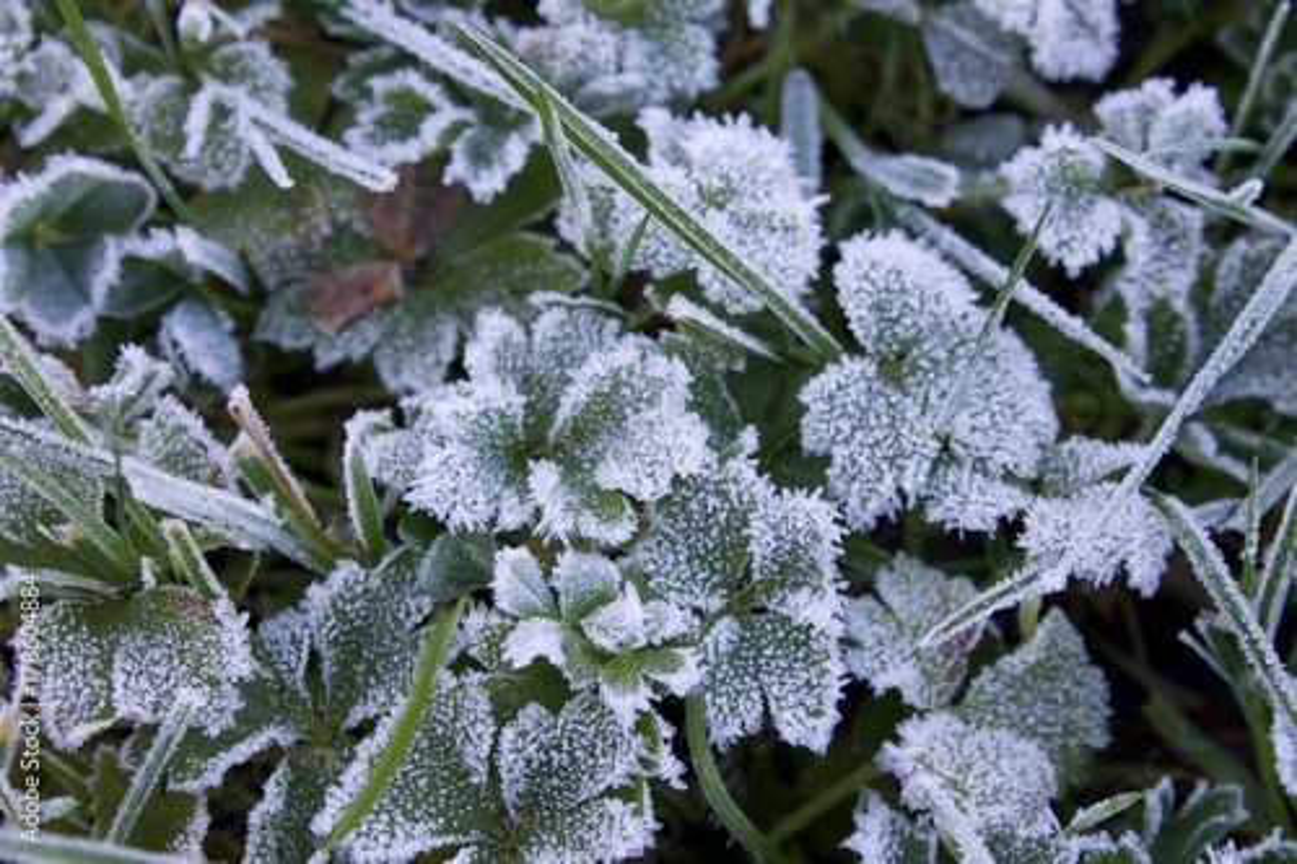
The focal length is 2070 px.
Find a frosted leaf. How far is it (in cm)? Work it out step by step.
Position in the image: (919, 393)
Edge pixels: (867, 234), (968, 528)
Apparent size = sqrt((968 - 867)^2 + (528 - 234)^2) = 311 px
Actual size ≈ 4.0 cm
Distance from the camera = focal length * actual size / apparent size = 2070 * 4.0 / 311 = 26.6 cm
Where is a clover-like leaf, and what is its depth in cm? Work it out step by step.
Position in the image: (141, 662)
Edge pixels: (42, 678), (247, 644)
Apparent size = sqrt((247 - 42)^2 + (678 - 644)^2) = 208 px
Actual size ≈ 2.6 cm
Distance from the camera = focal length * actual size / apparent size = 2070 * 2.6 / 208 = 25.9 cm
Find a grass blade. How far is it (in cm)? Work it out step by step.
Position in the image: (649, 193)
Edge pixels: (460, 27), (836, 356)
Apparent size = sqrt((836 - 460)^2 + (356 - 27)^2) = 500 px
Actual size ≈ 6.4 cm
Distance from the camera = focal length * actual size / apparent size = 2070 * 6.4 / 500 = 26.5 cm
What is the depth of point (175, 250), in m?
0.287
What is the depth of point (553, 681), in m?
0.259
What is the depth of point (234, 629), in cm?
25.8
